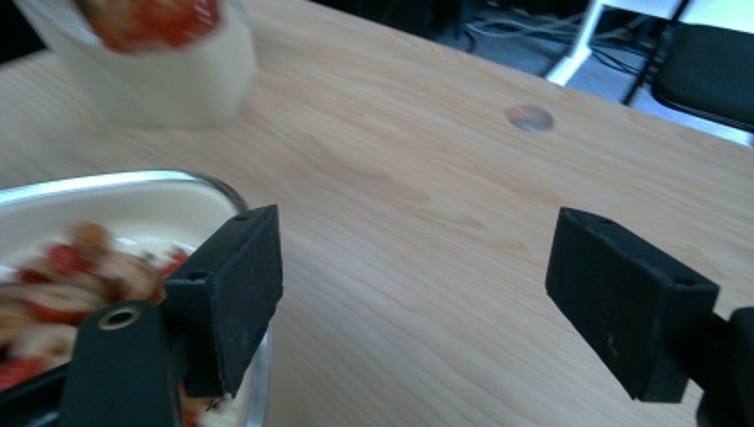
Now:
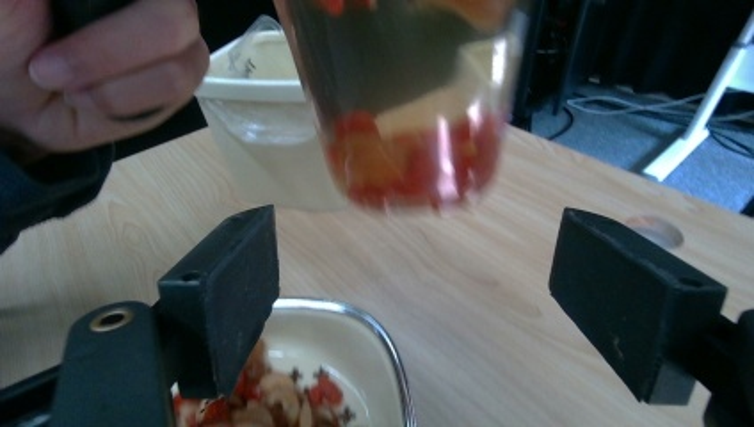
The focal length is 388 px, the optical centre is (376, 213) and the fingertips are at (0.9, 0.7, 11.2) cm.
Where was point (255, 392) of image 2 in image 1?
[86, 267]
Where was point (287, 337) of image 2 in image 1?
[133, 222]
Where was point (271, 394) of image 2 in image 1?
[108, 269]
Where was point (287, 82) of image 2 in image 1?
out of view
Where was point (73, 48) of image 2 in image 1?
out of view
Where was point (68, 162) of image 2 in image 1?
out of view
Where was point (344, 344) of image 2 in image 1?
[197, 218]
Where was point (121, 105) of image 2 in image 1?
out of view
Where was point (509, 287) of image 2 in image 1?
[399, 178]
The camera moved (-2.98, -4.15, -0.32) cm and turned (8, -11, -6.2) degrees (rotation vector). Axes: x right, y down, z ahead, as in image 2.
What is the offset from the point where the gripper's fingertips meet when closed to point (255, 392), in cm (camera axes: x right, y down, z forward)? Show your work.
Match in image 1: (86, 267)
Lens distortion: small
Corrected for the turn = (86, 267) rotated by (-8, 11, 6.2) degrees = (177, 289)
Disparity in y = 289 - 392 = -103 px
Pixels from centre = 289 - 213 = 76 px
Depth = (focal length × move down - pixels from centre × move ahead) / disparity = (388 × (-4.15) - 76 × (-0.32)) / (-103) = (-1610.2 - (-24.32)) / (-103) = -1585.88 / (-103) = 15.4 cm
Right of the camera = (x - centre x) × depth / focal length = (255 - 376) × 15.4 / 388 = -4.8 cm
Down from the camera = (y - centre y) × depth / focal length = (392 - 213) × 15.4 / 388 = 7.1 cm
Offset = (right, down, depth) - fingertips = (-4.8, 7.1, 15.4) - (0.9, 0.7, 11.2) = (-5.7, 6.4, 4.2) cm
Would the fingertips close on that exact spot? no
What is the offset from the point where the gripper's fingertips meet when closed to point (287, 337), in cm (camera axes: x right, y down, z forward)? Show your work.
Match in image 1: (133, 222)
Lens distortion: small
Corrected for the turn = (133, 222) rotated by (-8, 11, 6.2) degrees = (223, 253)
Disparity in y = 253 - 337 = -84 px
Pixels from centre = 253 - 213 = 40 px
Depth = (focal length × move down - pixels from centre × move ahead) / disparity = (388 × (-4.15) - 40 × (-0.32)) / (-84) = (-1610.2 - (-12.8)) / (-84) = -1597.4 / (-84) = 19.0 cm
Right of the camera = (x - centre x) × depth / focal length = (287 - 376) × 19.0 / 388 = -4.4 cm
Down from the camera = (y - centre y) × depth / focal length = (337 - 213) × 19.0 / 388 = 6.1 cm
Offset = (right, down, depth) - fingertips = (-4.4, 6.1, 19.0) - (0.9, 0.7, 11.2) = (-5.3, 5.4, 7.8) cm
Would the fingertips close on that exact spot? no
